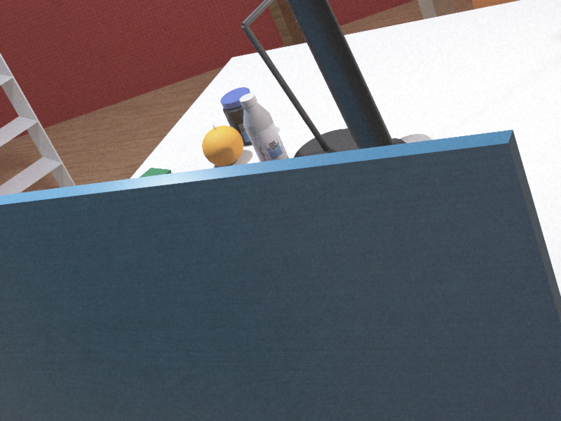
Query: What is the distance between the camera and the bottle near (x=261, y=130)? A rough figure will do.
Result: About 6 feet.
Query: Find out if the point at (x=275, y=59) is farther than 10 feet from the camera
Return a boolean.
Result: false
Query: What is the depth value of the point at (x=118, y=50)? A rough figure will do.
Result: The point at (x=118, y=50) sits about 16 feet away.
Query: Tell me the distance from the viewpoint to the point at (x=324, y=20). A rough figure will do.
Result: About 4 feet from the camera.
